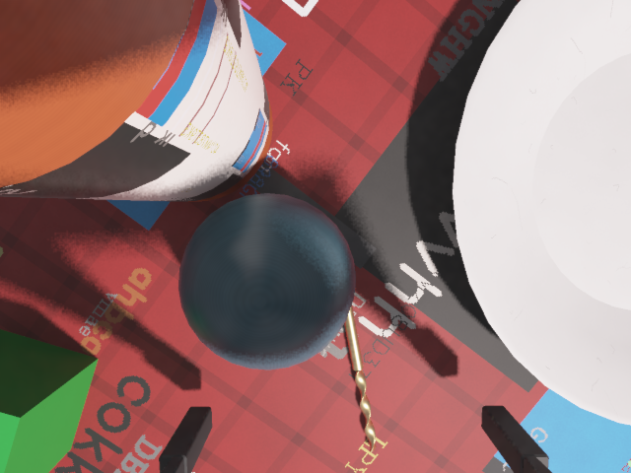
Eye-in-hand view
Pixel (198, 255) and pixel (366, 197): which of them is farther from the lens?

Pixel (366, 197).

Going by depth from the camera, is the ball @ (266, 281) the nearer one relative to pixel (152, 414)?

Yes.

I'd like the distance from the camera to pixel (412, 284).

0.151m.

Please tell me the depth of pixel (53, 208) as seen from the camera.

0.142m.

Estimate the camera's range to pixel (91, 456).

0.151m.

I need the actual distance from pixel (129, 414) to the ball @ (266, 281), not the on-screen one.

0.109m.

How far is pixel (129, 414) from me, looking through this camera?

0.151m.

